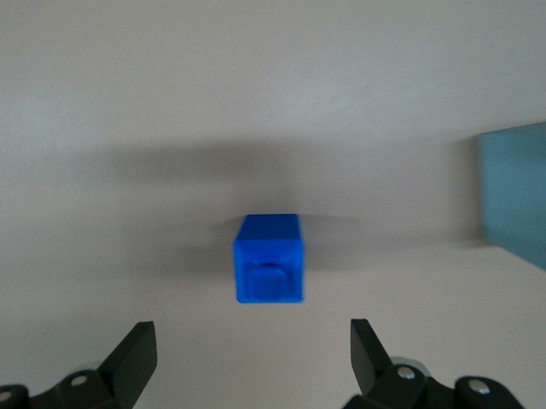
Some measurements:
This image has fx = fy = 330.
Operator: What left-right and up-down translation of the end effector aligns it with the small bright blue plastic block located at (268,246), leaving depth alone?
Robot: Right 0 centimeters and up 2 centimeters.
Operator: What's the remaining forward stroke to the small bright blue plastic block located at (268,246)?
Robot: Approximately 6 centimeters.
